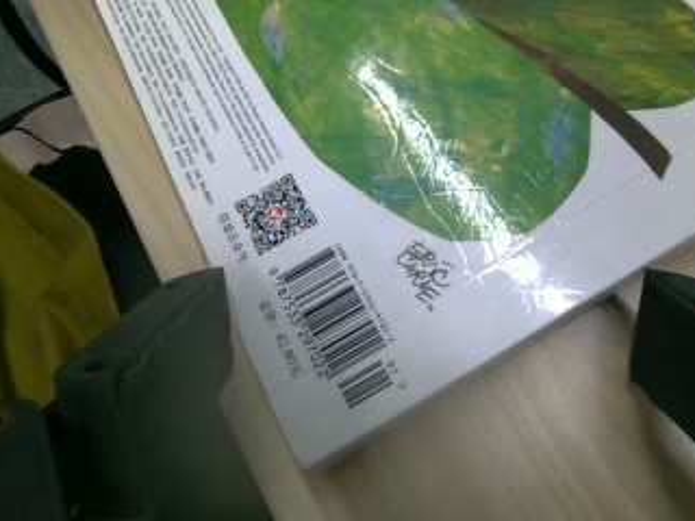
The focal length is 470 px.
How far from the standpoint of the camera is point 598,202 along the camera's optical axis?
0.276 feet

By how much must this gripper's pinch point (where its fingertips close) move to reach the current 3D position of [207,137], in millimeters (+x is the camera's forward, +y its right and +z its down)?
(5, -52, -36)

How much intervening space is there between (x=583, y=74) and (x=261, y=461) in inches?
4.21

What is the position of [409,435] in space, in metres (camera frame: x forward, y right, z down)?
(0.102, 0.014, 0.038)

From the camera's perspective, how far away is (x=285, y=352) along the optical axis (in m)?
0.10

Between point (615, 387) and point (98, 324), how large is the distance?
16.4 cm

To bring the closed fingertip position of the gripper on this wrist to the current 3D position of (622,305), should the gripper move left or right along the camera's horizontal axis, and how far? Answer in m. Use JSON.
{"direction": "right", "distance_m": 0.038}

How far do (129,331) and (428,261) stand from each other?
51mm

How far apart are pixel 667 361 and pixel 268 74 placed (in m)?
0.10

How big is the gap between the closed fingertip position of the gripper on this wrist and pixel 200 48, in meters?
0.10

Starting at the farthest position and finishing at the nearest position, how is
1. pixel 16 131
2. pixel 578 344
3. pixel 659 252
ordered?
1. pixel 16 131
2. pixel 578 344
3. pixel 659 252

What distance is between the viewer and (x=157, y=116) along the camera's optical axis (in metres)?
0.14

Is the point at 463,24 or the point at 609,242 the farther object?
the point at 463,24

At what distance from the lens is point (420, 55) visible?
103mm

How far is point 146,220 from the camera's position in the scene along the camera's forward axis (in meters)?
0.13

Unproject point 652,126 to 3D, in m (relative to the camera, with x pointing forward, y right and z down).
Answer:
(0.086, 0.059, -0.026)

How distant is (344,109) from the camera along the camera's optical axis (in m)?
0.10

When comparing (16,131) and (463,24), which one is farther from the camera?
(16,131)

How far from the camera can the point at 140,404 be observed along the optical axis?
65 millimetres

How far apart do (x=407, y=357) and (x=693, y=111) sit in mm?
72

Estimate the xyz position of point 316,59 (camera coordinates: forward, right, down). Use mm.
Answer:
(110, -7, -47)

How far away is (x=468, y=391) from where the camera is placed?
0.10 metres

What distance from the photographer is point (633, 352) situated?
9.0 centimetres

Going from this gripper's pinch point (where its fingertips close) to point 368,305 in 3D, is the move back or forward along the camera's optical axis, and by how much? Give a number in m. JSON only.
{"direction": "back", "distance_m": 0.023}

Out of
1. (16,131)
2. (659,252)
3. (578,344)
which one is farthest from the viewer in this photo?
(16,131)

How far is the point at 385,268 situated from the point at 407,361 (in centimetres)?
1.8
